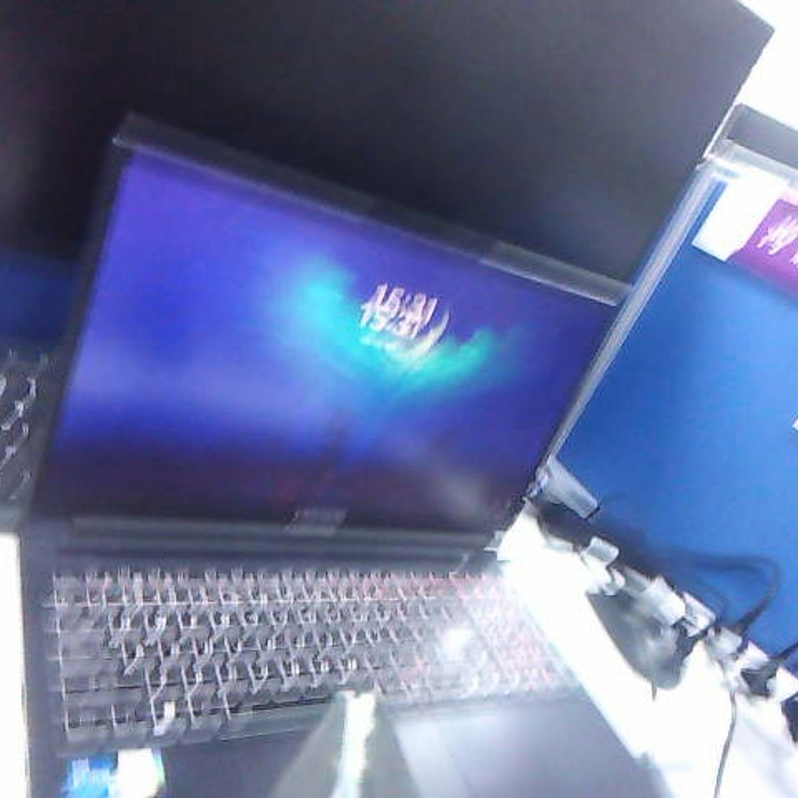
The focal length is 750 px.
To push the keyboard deck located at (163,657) off the farther of the photo's left and right edges, which side of it do I poke, right or left?
left

Which side of the laptop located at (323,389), left or right from the camera's view, is nearer to the keyboard deck for a hand to reach in?
left

Trimming the picture strip by strip from its top, does the laptop survive longer than the keyboard deck?
no

